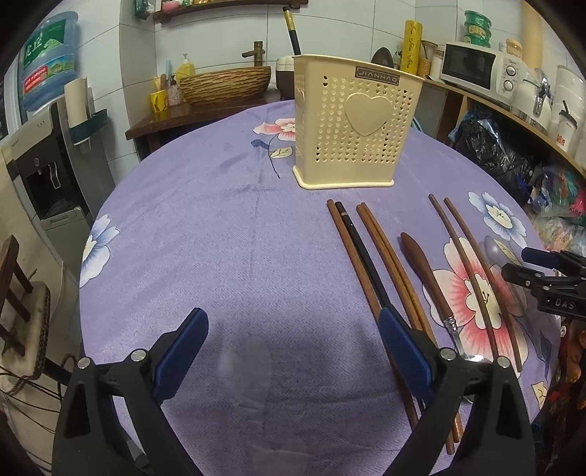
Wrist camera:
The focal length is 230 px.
Need depth of the wooden basin near (227, 84) from the camera. I need it in metres. -> Approx. 0.61 meters
How far into the scene is the point at (362, 302), counting from the camera in metres? -> Approx. 0.16 meters
Guess how far the purple floral tablecloth near (227, 234) is from the lens. I need it in metres. -> Approx. 0.20 meters
Guess how far the cream perforated utensil holder near (353, 121) is from the lens. I need it in metres. -> Approx. 0.20 meters
the point at (363, 123) vs the wooden-handled metal spoon near (427, 275), which is further away -> The point at (363, 123)
So how far away from us is the point at (395, 181) in this picture in metres? -> Approx. 0.29 meters
